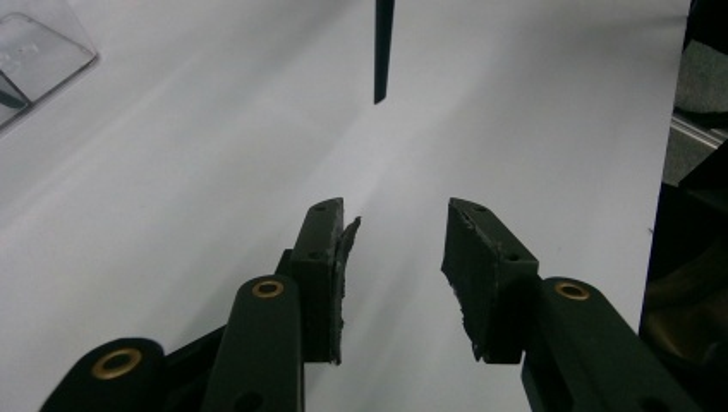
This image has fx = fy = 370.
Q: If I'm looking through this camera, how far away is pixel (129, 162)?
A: I'd estimate 171 mm.
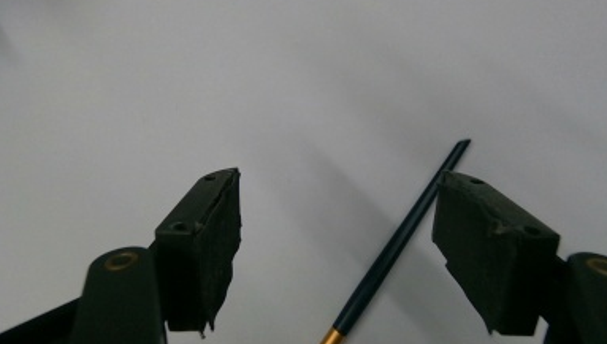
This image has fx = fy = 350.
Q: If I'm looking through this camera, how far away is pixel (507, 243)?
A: I'd estimate 69 mm.
